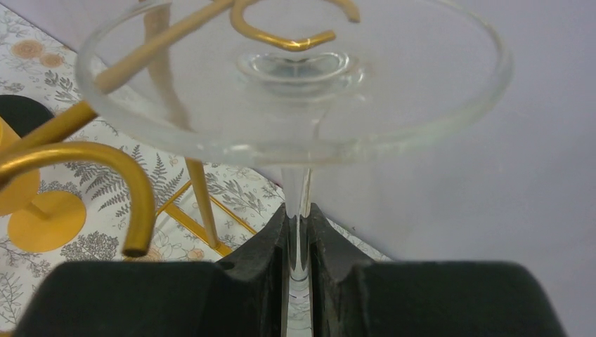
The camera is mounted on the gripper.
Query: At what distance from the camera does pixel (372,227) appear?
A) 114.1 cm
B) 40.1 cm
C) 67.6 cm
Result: B
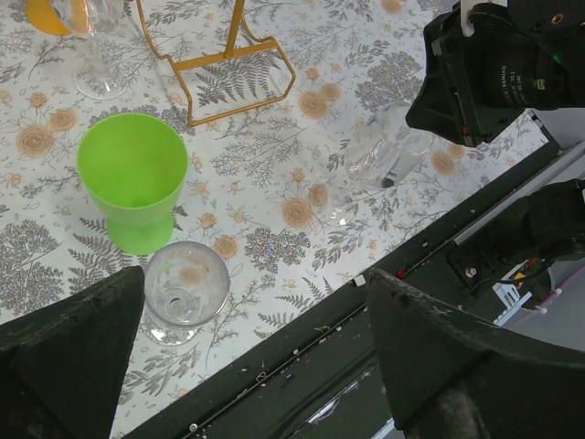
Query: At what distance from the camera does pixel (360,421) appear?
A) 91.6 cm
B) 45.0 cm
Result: B
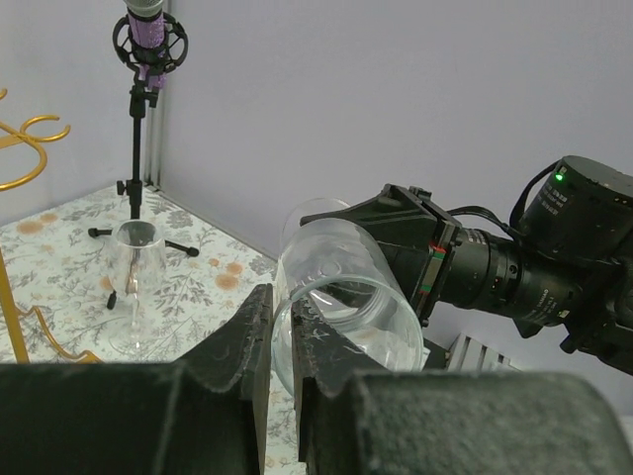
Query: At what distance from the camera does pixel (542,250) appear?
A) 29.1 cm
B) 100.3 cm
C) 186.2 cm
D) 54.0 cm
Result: A
